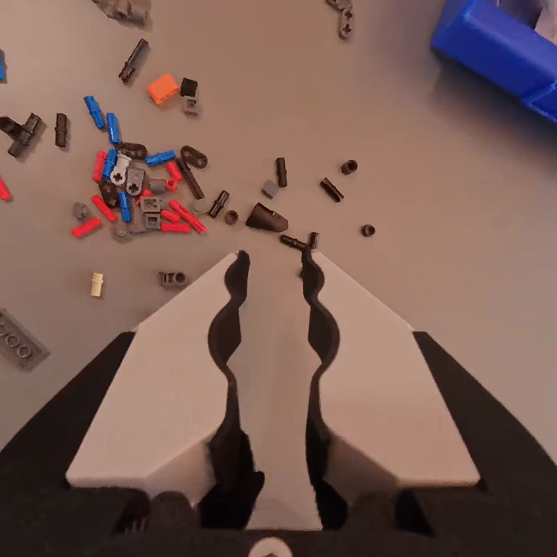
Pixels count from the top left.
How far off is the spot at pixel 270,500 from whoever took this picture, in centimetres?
Approximately 24 cm.
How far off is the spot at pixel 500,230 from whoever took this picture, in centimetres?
Approximately 26 cm.
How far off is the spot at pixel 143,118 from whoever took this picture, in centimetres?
Approximately 22 cm.
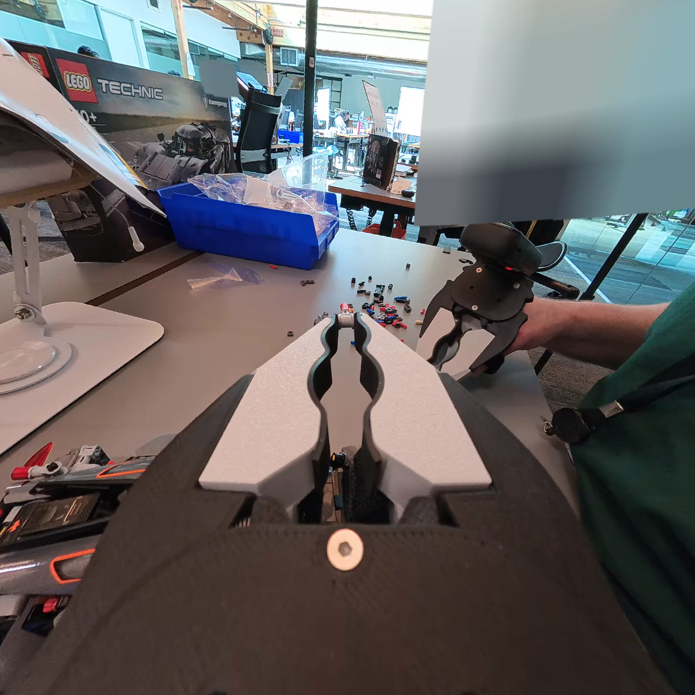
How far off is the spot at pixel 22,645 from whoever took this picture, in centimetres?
Approximately 15 cm.
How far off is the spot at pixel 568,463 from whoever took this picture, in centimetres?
Approximately 28 cm.
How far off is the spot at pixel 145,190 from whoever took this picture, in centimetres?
Approximately 50 cm.
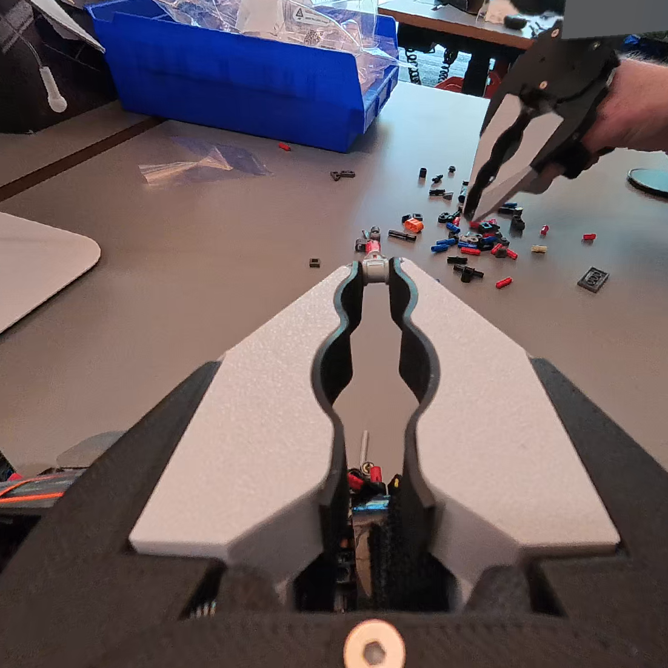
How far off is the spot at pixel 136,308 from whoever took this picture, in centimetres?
Approximately 33 cm.
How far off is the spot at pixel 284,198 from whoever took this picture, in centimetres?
Approximately 45 cm.
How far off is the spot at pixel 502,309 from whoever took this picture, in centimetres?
Approximately 35 cm.
